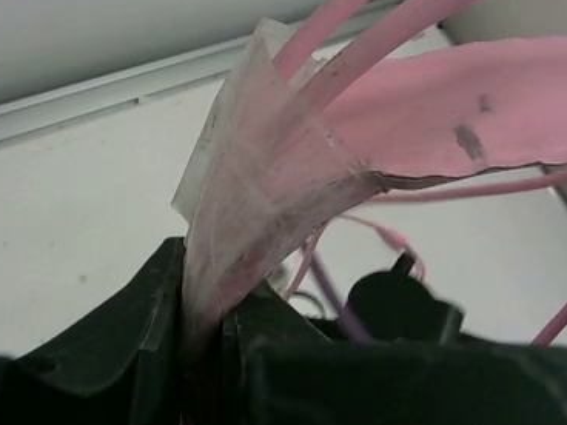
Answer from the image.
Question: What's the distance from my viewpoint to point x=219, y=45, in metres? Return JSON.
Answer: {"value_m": 0.776}

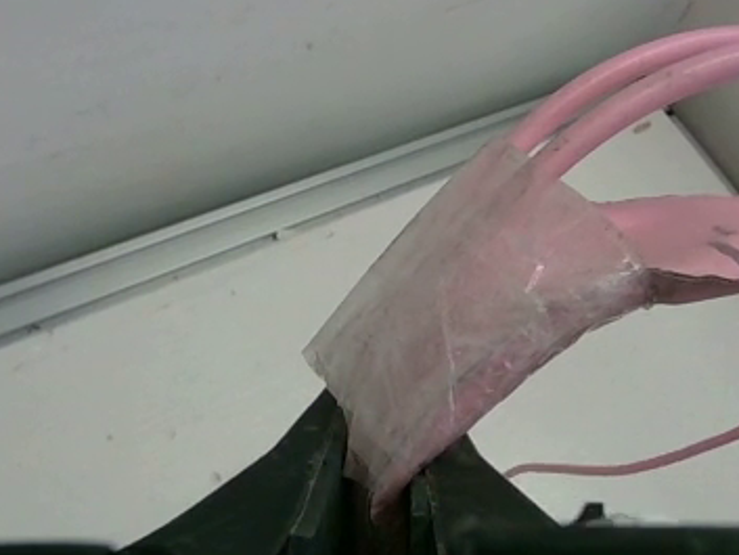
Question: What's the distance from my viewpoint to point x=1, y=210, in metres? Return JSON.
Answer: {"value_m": 0.614}

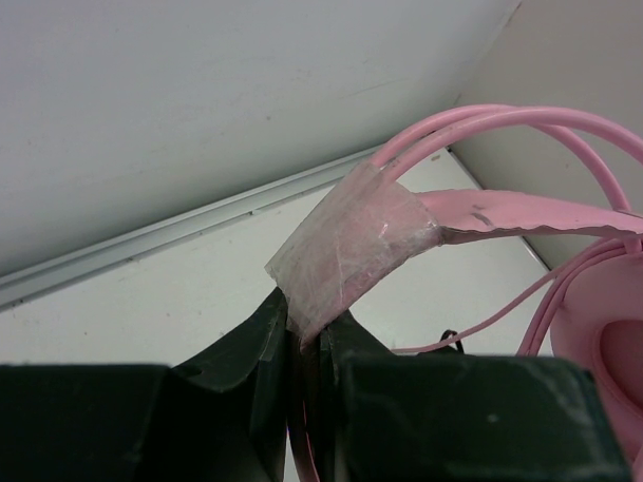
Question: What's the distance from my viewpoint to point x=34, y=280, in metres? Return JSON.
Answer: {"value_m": 0.582}

